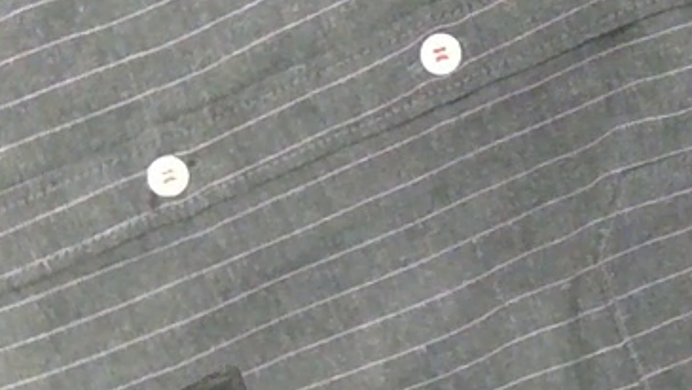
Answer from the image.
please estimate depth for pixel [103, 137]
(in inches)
About 10.4 in from the camera.
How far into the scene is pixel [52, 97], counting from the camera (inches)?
Looks like 10.4 in.
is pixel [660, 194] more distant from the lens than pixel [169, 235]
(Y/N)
N
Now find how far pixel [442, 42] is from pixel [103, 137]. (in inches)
It comes to 4.2 in.
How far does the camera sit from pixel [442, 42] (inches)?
Around 9.3 in.
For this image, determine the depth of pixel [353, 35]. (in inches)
It's roughly 9.6 in from the lens.
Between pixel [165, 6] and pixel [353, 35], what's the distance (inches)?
Roughly 2.3 in in a straight line.
